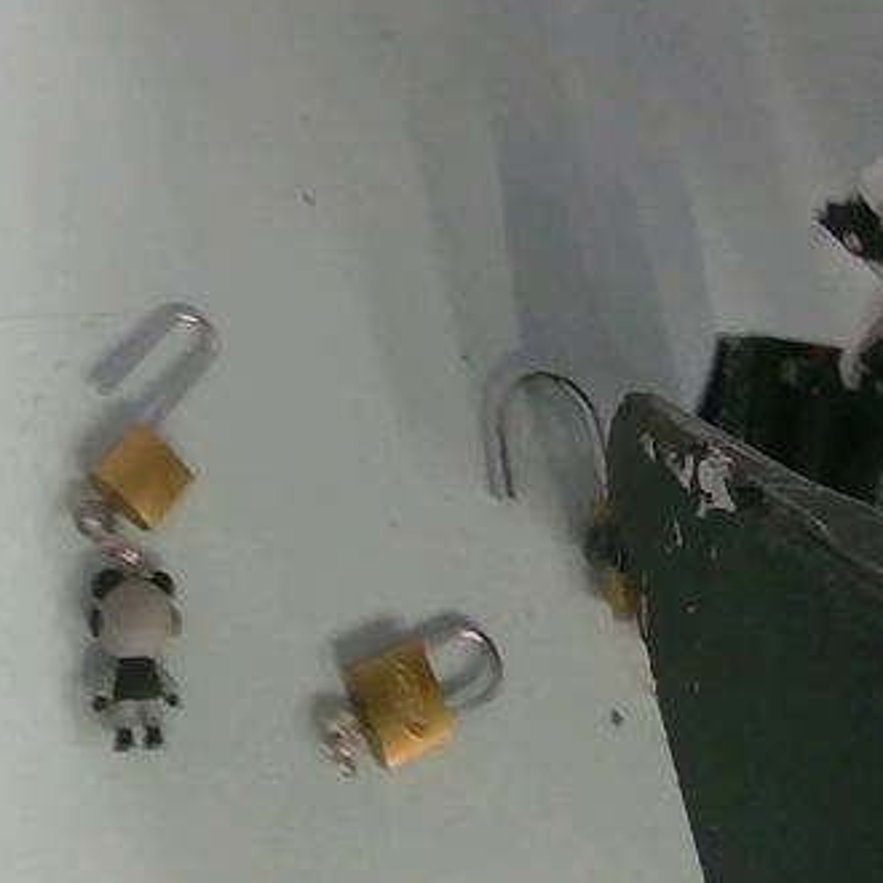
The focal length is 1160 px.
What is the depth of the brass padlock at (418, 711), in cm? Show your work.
Physical size ≈ 3.8 cm
Edges: (388, 650), (436, 746)
Apparent size = √((436 − 388)² + (746 − 650)²) = 107 px
Depth = focal length × physical size ÷ apparent size = 1160 × 3.8 ÷ 107 = 41.2 cm
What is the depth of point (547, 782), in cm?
44.1
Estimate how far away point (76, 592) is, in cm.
39.0
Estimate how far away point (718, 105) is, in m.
0.63
